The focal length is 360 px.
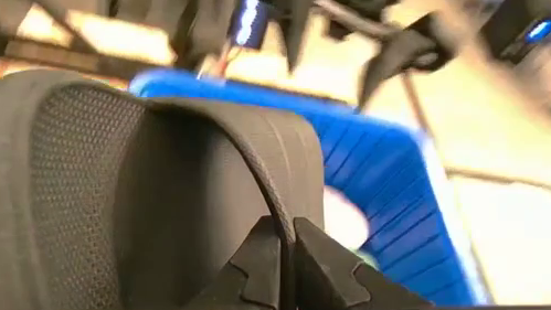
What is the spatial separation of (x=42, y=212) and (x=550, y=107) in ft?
12.352

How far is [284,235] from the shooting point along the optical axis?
91 millimetres

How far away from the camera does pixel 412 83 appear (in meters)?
2.695

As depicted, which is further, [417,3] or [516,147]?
[417,3]

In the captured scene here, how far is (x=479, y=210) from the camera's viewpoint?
2.079 m

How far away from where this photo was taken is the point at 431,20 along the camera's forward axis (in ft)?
1.024

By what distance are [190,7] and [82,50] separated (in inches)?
10.56

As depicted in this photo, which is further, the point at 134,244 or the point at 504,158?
the point at 504,158

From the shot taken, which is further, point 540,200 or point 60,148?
point 540,200

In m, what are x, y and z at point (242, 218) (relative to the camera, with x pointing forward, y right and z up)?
(0.156, -0.015, -0.028)

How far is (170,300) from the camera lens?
126 mm

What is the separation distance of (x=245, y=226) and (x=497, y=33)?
3.930 m

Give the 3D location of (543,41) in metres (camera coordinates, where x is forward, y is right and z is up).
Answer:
(3.161, 2.253, 0.954)

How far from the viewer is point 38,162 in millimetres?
83

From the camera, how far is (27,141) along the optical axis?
0.080 m

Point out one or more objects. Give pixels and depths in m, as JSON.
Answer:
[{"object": "black slide", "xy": [116, 205], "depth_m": 0.109}]

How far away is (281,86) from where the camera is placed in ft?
2.762

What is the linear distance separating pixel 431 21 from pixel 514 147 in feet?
8.927
